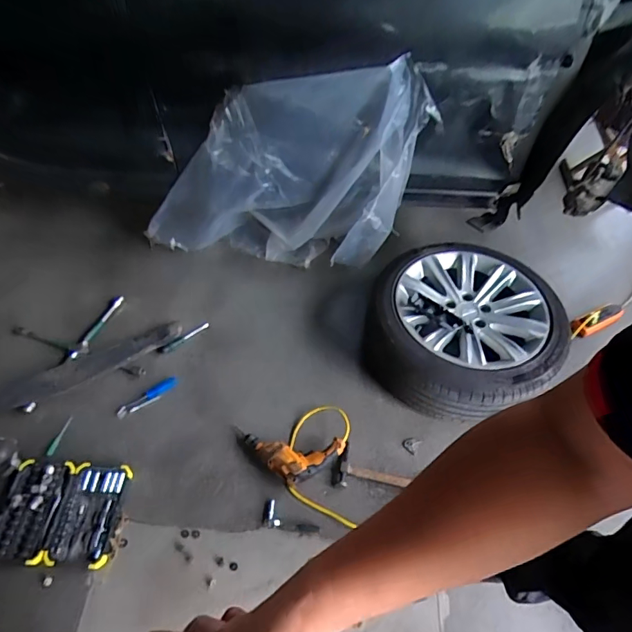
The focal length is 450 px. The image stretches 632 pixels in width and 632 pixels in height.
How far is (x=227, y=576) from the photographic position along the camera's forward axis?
1.15 metres

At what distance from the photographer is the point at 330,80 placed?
123.2 cm

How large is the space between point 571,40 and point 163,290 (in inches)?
59.82

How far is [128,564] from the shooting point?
114.9 cm

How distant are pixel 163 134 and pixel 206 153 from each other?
0.14 m

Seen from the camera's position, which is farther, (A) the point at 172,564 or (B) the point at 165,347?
(B) the point at 165,347

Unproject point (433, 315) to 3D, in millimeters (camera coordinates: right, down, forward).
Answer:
(359, -3, 1379)

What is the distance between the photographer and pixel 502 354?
4.370ft

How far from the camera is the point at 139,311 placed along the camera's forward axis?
5.559 ft

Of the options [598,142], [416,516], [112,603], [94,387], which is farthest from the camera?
[598,142]

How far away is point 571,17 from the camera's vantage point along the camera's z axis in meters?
1.16

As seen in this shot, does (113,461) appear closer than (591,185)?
Yes

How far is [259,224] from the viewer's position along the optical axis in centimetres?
174.1

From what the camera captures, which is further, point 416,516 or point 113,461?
point 113,461

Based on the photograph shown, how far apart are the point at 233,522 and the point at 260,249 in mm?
1013

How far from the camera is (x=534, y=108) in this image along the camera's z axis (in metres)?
1.27

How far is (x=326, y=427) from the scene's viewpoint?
1.38m

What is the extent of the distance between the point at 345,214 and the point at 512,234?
2.396 feet

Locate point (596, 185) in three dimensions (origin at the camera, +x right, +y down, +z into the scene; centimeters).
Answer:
(99.4, -46.3, 159.6)

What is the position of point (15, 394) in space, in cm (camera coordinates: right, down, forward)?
(-92.2, 24.2, 138.6)

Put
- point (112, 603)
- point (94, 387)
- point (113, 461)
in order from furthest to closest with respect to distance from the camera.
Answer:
1. point (94, 387)
2. point (113, 461)
3. point (112, 603)

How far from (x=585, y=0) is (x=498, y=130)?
34.7 centimetres

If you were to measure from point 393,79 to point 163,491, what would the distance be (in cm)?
128.4
